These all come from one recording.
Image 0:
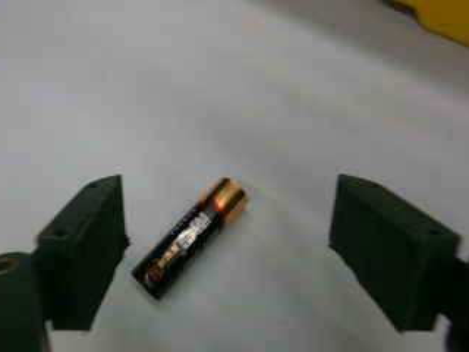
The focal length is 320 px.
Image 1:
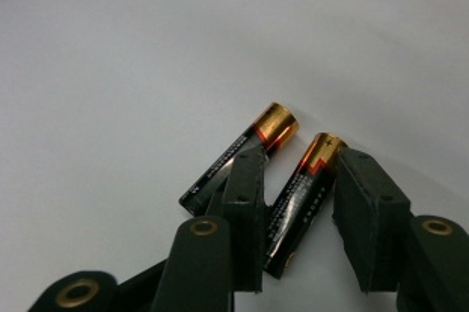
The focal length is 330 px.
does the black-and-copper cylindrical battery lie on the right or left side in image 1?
Right
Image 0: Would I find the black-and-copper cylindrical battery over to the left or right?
Left
